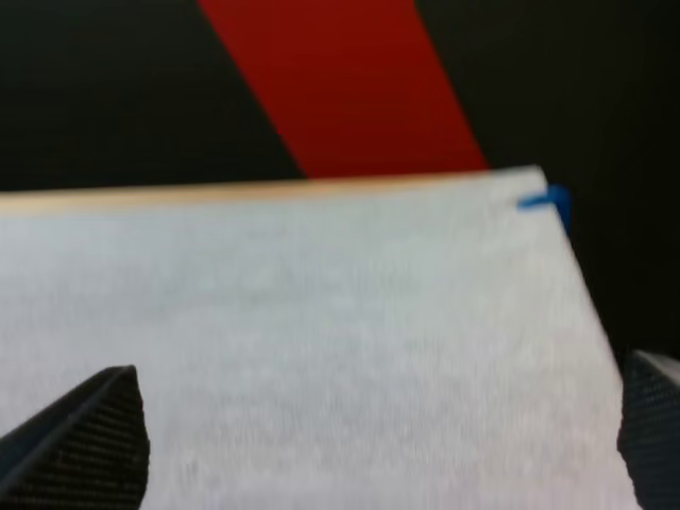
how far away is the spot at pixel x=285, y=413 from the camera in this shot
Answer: Close to 18.7 in.
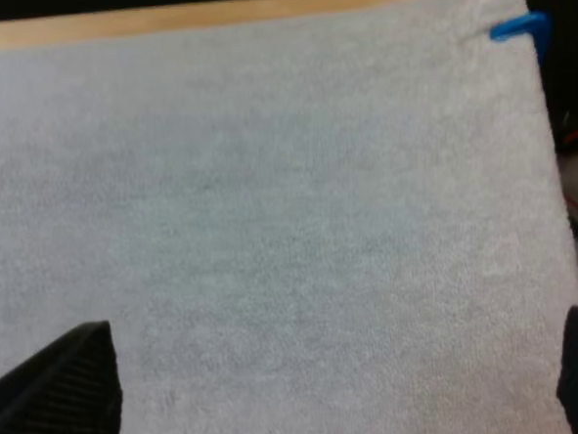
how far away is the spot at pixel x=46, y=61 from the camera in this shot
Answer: Close to 24.9 in.
